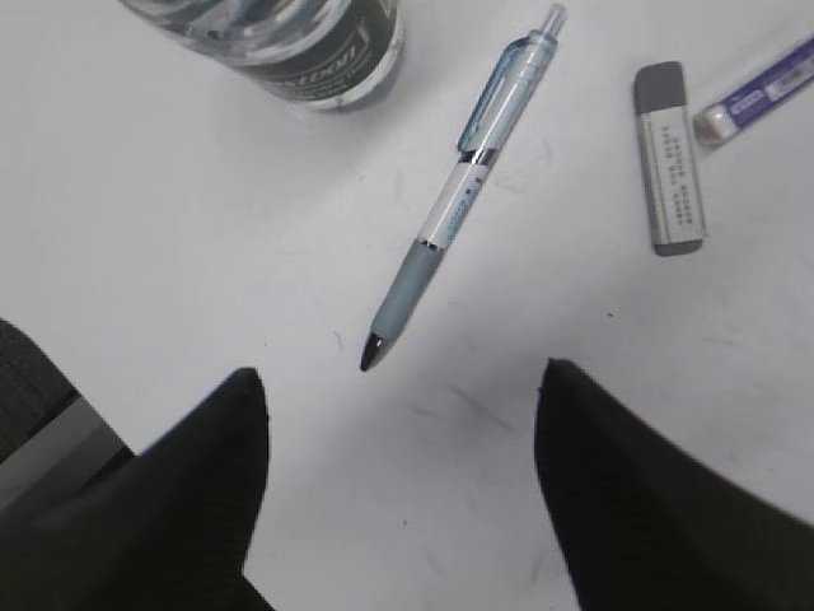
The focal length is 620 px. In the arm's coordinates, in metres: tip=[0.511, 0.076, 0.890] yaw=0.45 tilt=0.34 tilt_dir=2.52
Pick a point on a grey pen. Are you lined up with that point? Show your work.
Grey pen: pixel (524, 63)
Spot straight below the gripper: (448, 311)
Error right in the picture ≈ 0.026 m
Error up in the picture ≈ 0.088 m
Picture right, in the arm's axes = (cos(yaw), sin(yaw)) = (cos(0.45), sin(0.45)) = (0.900, 0.435)
Picture up, in the arm's axes = (-sin(yaw), cos(yaw)) = (-0.435, 0.900)
Move = error right × picture right + error up × picture up = 0.026 × (0.900, 0.435) + 0.088 × (-0.435, 0.900) = (-0.015, 0.091) m
New position = tip + move = (0.511, 0.076) + (-0.015, 0.091) = (0.496, 0.167) m
Length of the move = √((-0.015)² + 0.091²) = 0.092 m
Lined up (within 0.02 m)? 0.092 ≥ 0.02, so no
